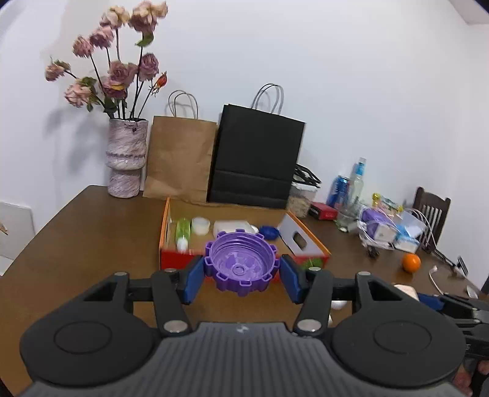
Is the purple lid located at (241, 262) narrow enough to fit between gripper fingers that open to 3 in? True or false?
true
To be at the purple lid, must the cardboard box located at (175, 208) go farther from the camera or closer to it?
closer
